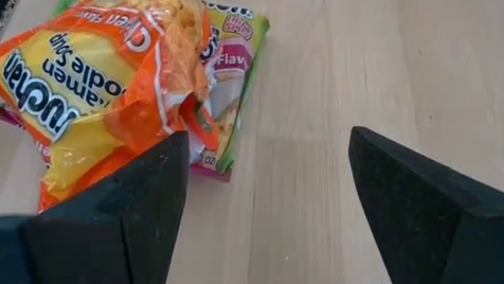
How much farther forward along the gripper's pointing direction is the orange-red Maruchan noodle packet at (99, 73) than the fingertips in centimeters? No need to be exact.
3
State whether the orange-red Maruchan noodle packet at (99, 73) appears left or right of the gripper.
left
